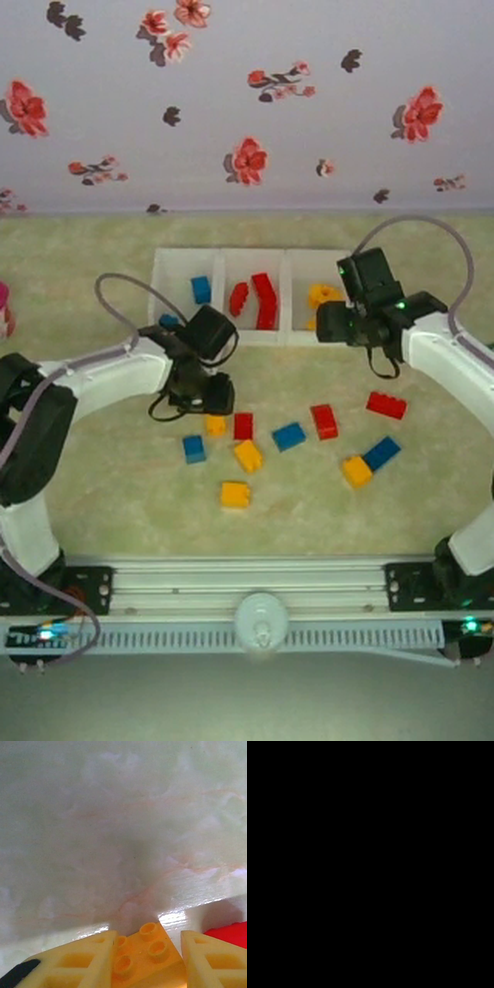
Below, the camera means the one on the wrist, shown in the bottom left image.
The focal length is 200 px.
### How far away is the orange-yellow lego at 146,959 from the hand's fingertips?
1.5 centimetres

